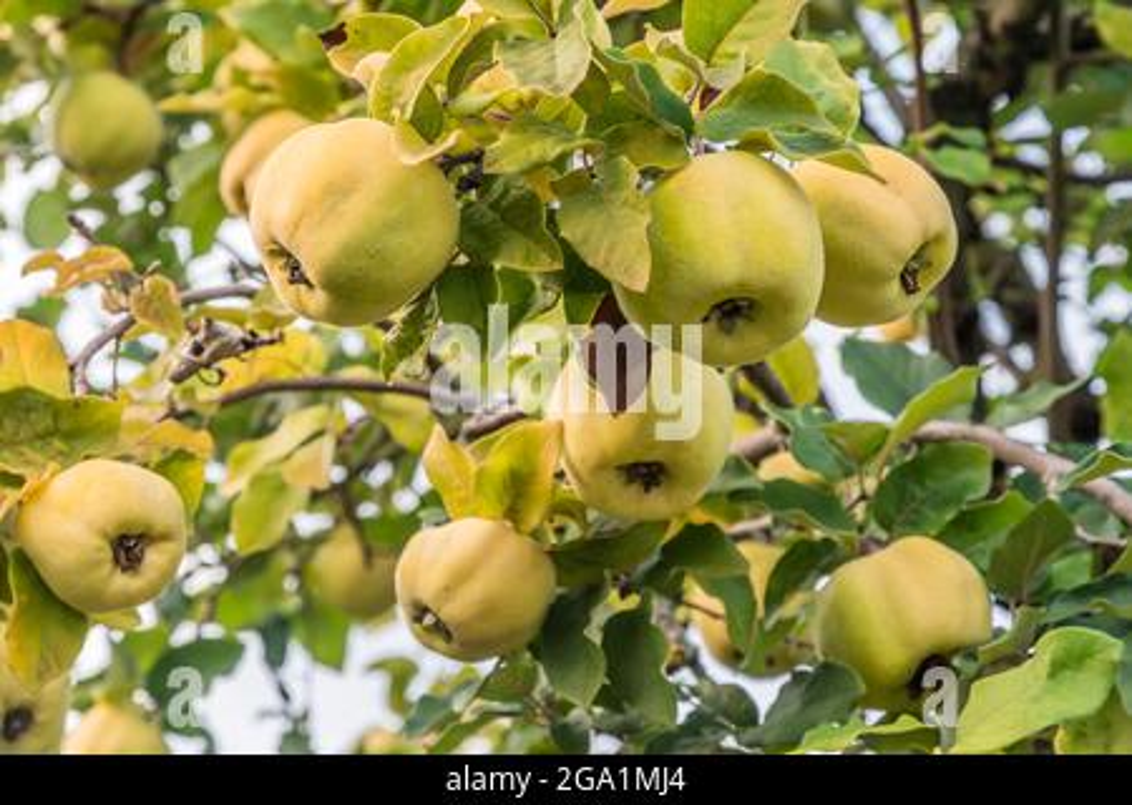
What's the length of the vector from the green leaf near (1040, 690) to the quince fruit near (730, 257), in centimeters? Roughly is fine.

approximately 23 cm

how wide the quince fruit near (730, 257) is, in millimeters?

approximately 80 mm

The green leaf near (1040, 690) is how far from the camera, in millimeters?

approximately 1321 mm

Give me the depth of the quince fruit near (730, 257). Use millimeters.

approximately 1241 mm

